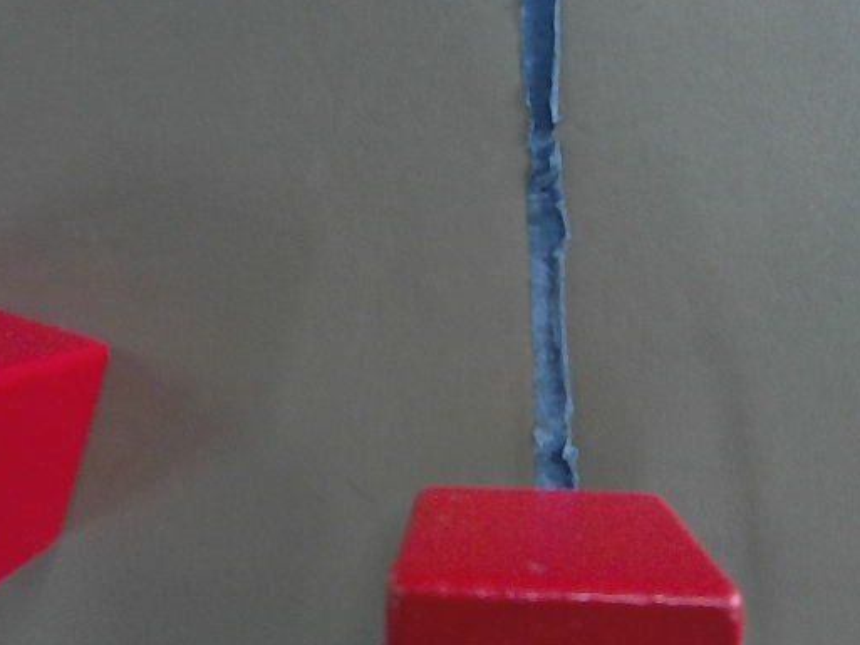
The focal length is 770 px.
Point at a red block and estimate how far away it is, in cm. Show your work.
Pixel: (515, 583)
Edges: (391, 582), (730, 582)
Size in the image = 730 − 391 = 339 px
Real size ≈ 5.0 cm
Depth = focal length × real size ÷ size in the image = 770 × 5.0 ÷ 339 = 11.4 cm
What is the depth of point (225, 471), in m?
0.18
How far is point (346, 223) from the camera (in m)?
0.17
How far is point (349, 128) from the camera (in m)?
0.17
